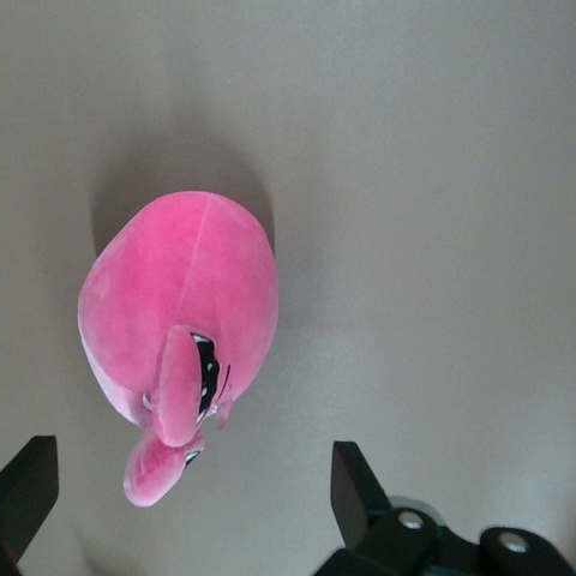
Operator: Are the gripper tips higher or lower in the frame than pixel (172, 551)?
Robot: higher
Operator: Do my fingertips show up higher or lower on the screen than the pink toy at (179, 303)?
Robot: lower
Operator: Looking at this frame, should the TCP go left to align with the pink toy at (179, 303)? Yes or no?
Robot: yes
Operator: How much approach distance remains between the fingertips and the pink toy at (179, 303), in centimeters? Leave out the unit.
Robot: 12.3
